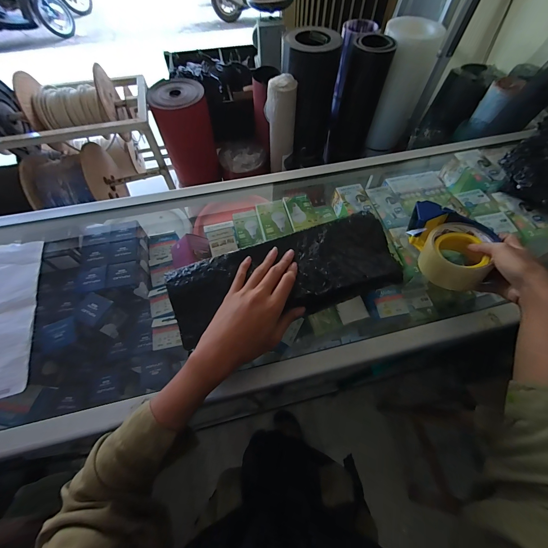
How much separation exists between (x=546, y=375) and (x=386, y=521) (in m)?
1.37

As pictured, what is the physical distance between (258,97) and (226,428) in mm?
1588

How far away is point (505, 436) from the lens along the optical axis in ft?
0.94

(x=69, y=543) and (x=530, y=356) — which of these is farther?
(x=530, y=356)

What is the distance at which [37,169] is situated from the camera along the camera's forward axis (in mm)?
1045

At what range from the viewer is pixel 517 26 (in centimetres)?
116.1

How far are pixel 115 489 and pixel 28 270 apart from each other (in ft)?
1.20

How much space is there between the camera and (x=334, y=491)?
394 millimetres

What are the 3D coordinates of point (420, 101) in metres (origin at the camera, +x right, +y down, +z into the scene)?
(0.902, -1.063, 1.584)

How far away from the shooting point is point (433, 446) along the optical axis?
3.324 feet

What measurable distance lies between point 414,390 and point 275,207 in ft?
4.80

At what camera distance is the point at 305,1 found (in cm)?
176.2

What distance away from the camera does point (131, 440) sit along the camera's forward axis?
25.6 centimetres

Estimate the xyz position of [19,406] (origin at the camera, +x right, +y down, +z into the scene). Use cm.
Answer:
(-43.5, 22.6, 44.0)

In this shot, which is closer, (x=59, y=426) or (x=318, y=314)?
(x=59, y=426)

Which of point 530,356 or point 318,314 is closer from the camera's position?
point 530,356

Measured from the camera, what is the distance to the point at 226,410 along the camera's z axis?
116.3cm

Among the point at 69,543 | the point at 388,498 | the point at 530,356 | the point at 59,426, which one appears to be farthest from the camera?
the point at 388,498

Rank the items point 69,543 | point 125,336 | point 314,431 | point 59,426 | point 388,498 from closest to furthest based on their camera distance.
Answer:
1. point 69,543
2. point 59,426
3. point 125,336
4. point 388,498
5. point 314,431

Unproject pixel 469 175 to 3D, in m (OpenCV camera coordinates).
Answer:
(0.425, -0.214, 0.559)

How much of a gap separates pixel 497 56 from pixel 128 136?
177.5 cm

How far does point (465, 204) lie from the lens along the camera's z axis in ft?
1.67

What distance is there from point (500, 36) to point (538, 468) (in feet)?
6.31
